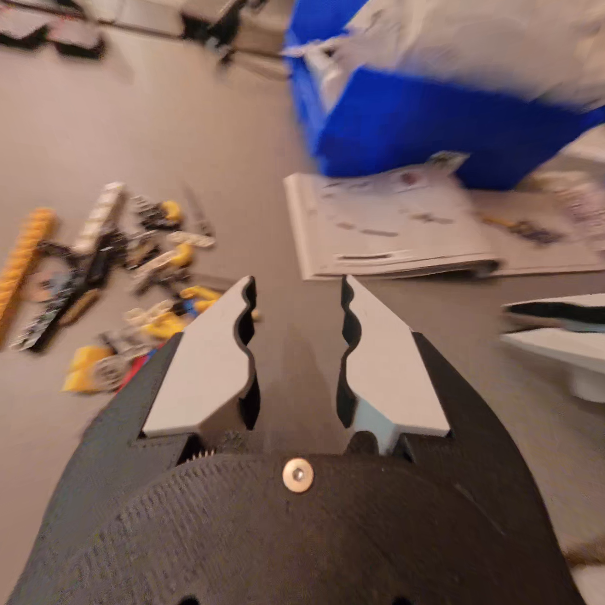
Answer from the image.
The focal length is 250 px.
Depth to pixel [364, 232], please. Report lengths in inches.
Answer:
9.5 inches.
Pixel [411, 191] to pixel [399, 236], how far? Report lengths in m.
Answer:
0.061 metres.
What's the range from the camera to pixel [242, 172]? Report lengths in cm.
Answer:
25.4 centimetres.
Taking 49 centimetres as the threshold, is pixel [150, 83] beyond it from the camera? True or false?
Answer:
False.
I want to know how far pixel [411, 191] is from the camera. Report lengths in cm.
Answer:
26.0 centimetres.
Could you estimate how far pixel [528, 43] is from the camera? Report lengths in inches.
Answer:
7.2 inches.
